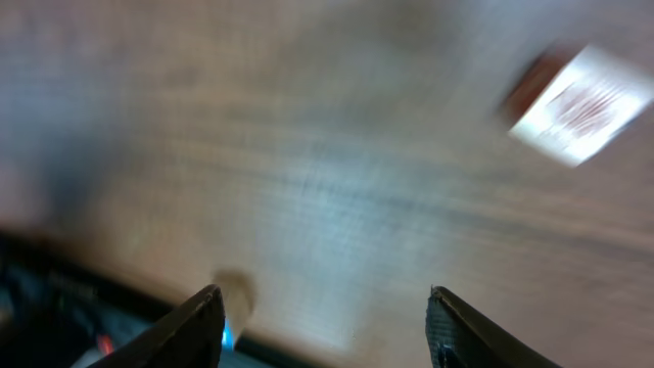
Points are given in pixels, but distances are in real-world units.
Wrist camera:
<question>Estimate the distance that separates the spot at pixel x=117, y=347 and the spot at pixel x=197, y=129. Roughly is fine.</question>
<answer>22 centimetres.</answer>
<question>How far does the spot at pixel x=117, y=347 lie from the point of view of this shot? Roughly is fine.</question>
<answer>29 centimetres.</answer>
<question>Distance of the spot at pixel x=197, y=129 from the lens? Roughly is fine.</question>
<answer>20 centimetres.</answer>
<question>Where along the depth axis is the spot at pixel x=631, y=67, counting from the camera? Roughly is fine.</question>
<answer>13 centimetres.</answer>
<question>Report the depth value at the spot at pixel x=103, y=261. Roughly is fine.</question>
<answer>29 centimetres.</answer>
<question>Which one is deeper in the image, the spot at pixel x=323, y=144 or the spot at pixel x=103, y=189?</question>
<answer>The spot at pixel x=103, y=189.</answer>
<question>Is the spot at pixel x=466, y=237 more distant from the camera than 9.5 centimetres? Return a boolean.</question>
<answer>True</answer>
